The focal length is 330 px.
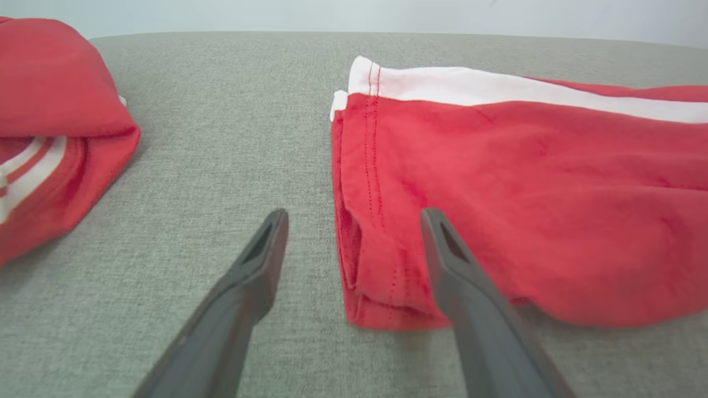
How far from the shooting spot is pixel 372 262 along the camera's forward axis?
0.139m

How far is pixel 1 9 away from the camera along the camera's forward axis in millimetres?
495

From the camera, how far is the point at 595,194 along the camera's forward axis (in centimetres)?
15.3

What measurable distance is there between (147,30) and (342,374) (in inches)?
24.92

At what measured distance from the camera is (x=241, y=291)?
75 mm

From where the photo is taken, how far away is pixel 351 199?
0.543 ft

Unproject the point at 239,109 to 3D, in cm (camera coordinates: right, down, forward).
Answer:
(-7.9, -6.2, 22.7)

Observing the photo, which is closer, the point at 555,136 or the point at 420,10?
the point at 555,136

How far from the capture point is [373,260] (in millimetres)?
139

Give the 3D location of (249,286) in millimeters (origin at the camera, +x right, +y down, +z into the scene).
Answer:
(-25, 21, 78)

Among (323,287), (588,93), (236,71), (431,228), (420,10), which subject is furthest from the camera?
(420,10)

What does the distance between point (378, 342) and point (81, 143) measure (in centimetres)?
18.7

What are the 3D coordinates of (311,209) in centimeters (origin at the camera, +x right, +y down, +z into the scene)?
(-2.1, 0.6, 16.6)

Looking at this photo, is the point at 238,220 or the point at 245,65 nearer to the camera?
the point at 238,220

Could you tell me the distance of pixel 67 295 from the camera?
0.439ft

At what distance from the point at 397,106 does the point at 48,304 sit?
0.666 feet

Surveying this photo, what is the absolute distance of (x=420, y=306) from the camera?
12.9 centimetres

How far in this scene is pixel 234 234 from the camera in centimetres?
15.5

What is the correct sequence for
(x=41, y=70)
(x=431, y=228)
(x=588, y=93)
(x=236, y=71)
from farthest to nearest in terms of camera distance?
(x=236, y=71)
(x=588, y=93)
(x=41, y=70)
(x=431, y=228)

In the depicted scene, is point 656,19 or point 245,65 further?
point 656,19

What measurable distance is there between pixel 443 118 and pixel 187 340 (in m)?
0.182

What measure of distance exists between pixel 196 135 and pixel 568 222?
21.1cm

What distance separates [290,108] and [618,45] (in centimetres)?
36.7
